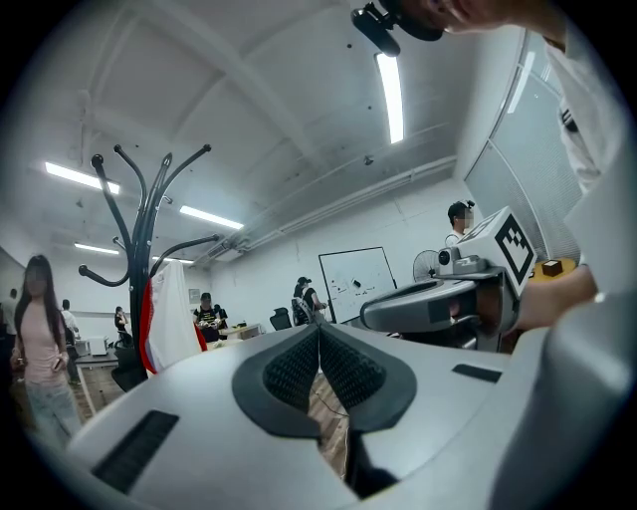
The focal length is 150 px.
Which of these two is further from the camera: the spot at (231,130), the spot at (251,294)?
spot at (251,294)
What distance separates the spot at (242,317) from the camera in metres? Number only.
4.10
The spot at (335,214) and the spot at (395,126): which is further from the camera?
spot at (335,214)
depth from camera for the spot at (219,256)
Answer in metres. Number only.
3.98
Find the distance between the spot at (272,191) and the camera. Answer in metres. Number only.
3.28
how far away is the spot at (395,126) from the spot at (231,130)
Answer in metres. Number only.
2.37
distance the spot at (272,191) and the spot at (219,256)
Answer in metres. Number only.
2.48
